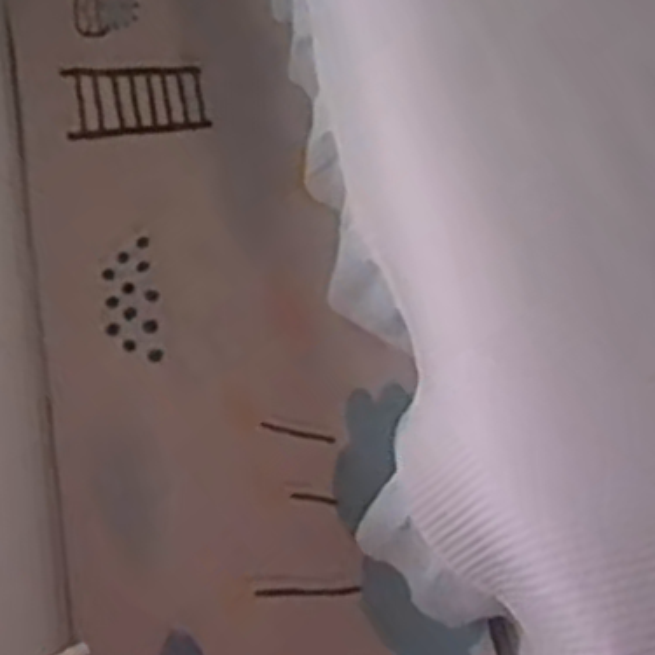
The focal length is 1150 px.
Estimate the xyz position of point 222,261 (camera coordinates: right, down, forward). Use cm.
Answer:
(-16.0, -10.2, 176.7)

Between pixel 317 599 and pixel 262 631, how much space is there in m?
0.082

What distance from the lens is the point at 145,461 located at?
5.229 ft

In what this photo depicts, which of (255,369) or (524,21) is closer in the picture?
(524,21)

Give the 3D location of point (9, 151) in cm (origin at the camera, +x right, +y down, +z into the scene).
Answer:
(-49.5, -27.5, 180.4)

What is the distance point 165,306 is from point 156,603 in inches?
17.84

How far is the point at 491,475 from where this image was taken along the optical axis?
1.054 metres

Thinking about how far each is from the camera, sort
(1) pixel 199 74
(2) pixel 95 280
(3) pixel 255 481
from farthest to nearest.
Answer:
1. (1) pixel 199 74
2. (2) pixel 95 280
3. (3) pixel 255 481

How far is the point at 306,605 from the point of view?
1516 millimetres

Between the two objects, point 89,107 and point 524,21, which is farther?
point 89,107

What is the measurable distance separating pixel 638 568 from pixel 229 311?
86.8cm

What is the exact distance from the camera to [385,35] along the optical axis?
4.223ft

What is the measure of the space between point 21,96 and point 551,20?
98.3 centimetres

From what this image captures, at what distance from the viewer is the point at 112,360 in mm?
1669

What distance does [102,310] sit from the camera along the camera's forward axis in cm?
172.2

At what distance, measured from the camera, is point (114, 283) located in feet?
5.724

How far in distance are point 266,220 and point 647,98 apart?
0.705 meters

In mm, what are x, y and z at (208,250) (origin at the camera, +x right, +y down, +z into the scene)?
(-183, -118, 1776)

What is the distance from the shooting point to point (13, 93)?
75.06 inches

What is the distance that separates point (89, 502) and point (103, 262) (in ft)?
1.296

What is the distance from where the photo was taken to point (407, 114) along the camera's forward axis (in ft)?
4.039

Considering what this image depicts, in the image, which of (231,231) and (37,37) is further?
(37,37)

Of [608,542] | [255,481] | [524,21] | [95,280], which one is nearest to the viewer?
[608,542]
